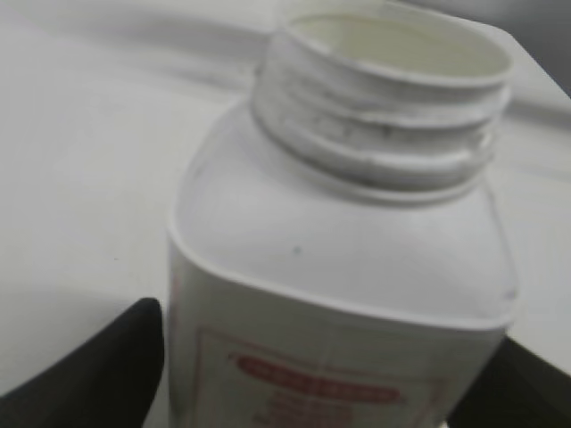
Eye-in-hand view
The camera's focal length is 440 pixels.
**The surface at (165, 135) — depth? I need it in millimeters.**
Roughly 250 millimeters from the viewpoint.

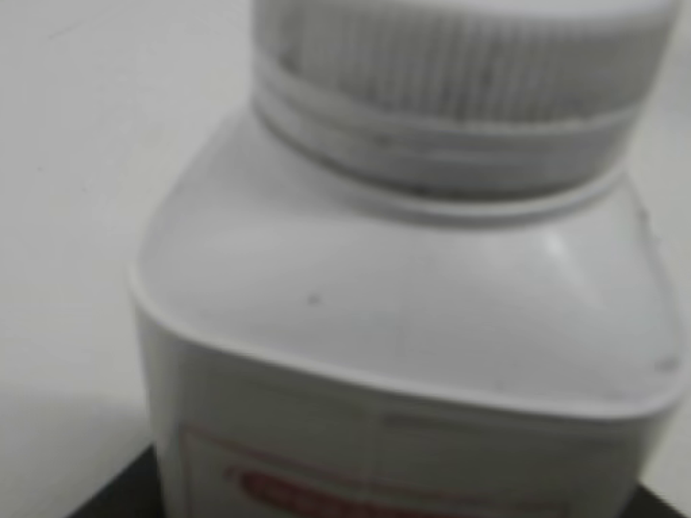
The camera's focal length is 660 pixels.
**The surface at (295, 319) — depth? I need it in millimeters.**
Roughly 193 millimeters from the viewpoint.

